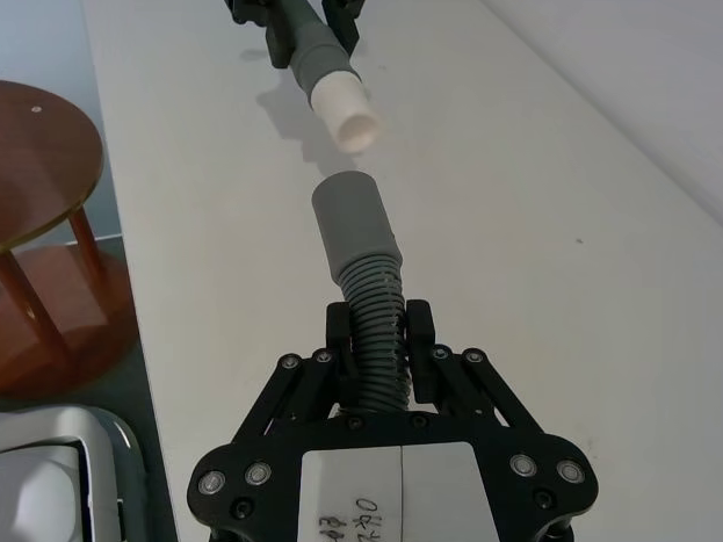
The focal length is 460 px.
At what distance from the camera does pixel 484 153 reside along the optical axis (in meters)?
0.40

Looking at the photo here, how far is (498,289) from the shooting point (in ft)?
1.07

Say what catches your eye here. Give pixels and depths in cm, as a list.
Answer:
- round brown wooden stool (38,178): 71.0 cm

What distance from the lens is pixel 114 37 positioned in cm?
44.6

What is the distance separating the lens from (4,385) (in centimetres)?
94.9

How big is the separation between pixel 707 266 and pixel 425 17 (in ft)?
1.29

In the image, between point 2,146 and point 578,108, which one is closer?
point 578,108

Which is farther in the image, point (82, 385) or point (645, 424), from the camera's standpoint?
point (82, 385)

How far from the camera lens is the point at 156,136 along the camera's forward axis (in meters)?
0.38

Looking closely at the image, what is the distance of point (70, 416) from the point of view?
70.8 cm

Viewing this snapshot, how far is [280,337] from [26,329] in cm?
101.8

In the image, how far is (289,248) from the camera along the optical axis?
0.33 meters

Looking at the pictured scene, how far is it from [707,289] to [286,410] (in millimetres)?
356

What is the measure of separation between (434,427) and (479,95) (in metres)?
0.41

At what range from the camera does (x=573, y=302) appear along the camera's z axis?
0.33m

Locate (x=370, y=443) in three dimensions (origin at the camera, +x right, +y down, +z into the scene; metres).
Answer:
(0.002, 0.042, 0.109)

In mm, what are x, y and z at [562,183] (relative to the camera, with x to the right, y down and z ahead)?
(174, -75, 393)

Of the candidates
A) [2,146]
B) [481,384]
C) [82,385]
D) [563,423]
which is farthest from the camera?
[82,385]
